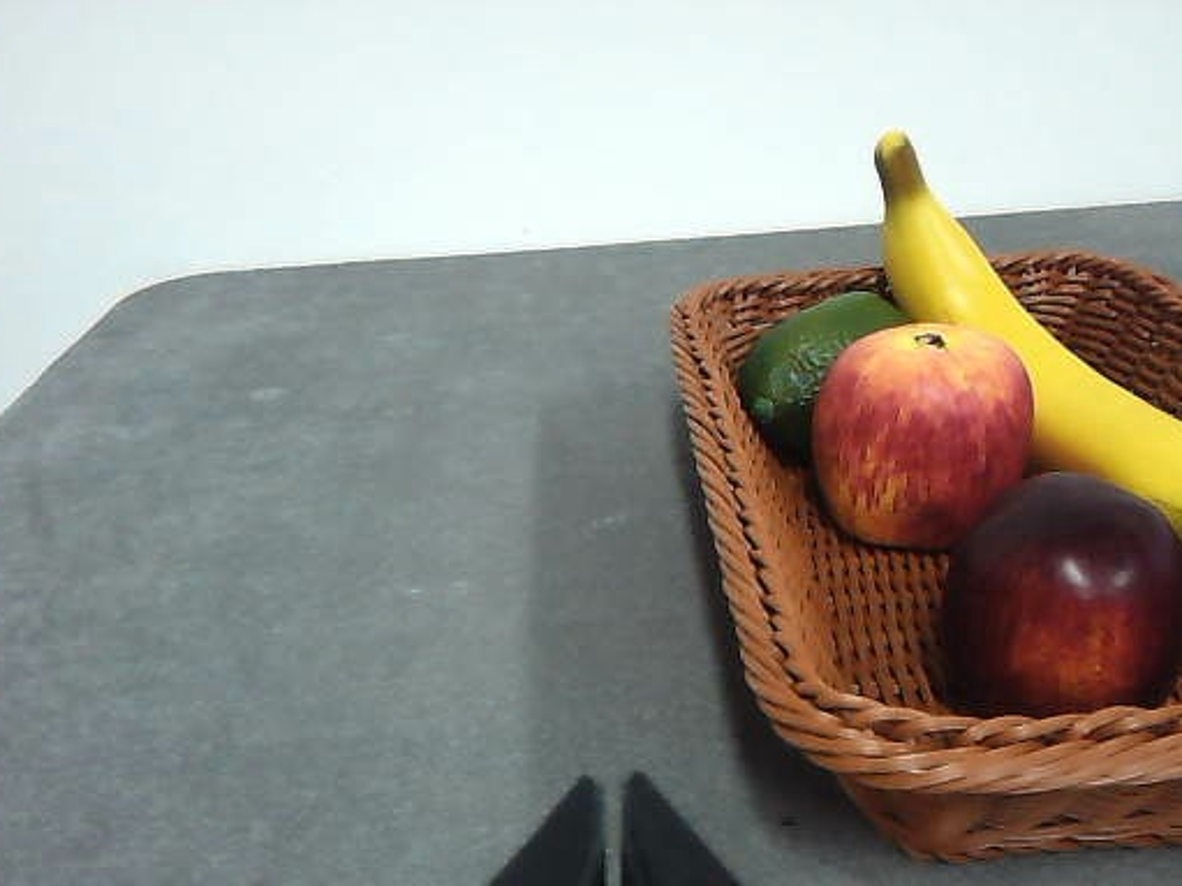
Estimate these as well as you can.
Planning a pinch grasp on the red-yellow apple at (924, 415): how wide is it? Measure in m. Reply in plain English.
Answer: The width of the red-yellow apple at (924, 415) is 0.067 metres.
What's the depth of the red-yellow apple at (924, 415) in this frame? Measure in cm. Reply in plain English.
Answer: Along the camera's viewing axis, the red-yellow apple at (924, 415) is 31.9 centimetres out.
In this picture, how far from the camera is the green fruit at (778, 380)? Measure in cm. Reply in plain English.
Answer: From where the picture was taken, the green fruit at (778, 380) is about 38.6 centimetres away.
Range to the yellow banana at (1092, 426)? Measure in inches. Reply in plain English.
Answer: The depth of the yellow banana at (1092, 426) is 13.6 inches.
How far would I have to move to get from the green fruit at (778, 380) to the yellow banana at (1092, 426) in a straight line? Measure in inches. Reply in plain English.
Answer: In the real scene, the green fruit at (778, 380) and the yellow banana at (1092, 426) are separated by 4.2 inches, point to point.
